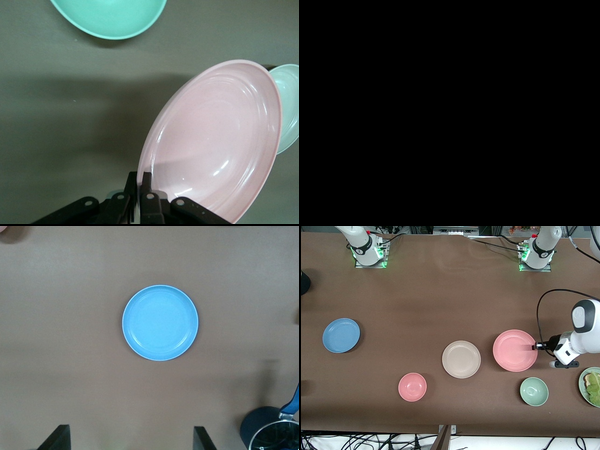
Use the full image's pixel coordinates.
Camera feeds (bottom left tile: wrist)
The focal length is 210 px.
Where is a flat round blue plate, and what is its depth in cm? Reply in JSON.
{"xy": [161, 322], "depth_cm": 55.6}
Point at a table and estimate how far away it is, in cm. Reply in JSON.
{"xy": [54, 376], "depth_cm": 61.8}
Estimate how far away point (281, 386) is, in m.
0.603
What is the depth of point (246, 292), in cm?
53.6
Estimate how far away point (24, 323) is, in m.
0.578
